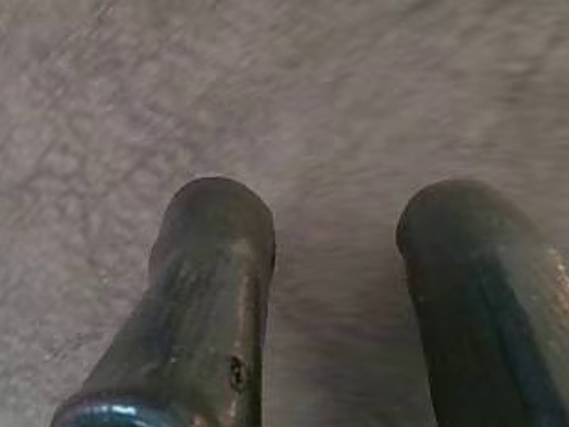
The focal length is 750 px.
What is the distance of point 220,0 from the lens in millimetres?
137

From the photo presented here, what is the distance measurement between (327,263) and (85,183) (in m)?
0.049

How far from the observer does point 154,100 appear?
0.446 ft

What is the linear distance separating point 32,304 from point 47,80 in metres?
0.044

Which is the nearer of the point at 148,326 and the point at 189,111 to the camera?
the point at 148,326

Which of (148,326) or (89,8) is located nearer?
(148,326)

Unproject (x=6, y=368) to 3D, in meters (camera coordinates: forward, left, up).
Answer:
(0.140, 0.053, -0.029)

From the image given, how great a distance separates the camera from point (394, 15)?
129 millimetres

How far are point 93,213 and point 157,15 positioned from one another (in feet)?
0.127

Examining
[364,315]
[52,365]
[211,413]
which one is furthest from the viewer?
[52,365]

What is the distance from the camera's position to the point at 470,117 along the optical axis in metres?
0.122

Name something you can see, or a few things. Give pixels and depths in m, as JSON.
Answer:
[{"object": "grey armrest", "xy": [178, 2], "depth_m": 0.136}]

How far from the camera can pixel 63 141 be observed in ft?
0.463

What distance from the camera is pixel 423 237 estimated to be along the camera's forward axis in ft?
0.297

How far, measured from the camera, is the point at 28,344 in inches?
5.46

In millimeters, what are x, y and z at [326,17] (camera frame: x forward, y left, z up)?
(133, -7, 35)

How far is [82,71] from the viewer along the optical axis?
0.141 metres

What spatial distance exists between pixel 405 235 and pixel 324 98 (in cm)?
4.0
